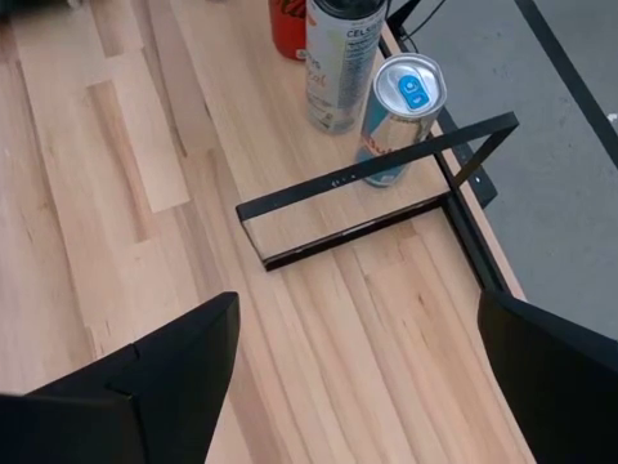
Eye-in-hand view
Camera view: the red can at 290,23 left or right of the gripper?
Left.
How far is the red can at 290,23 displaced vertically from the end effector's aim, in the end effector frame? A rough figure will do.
4 inches up.
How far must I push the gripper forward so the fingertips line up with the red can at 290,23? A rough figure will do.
13 inches.
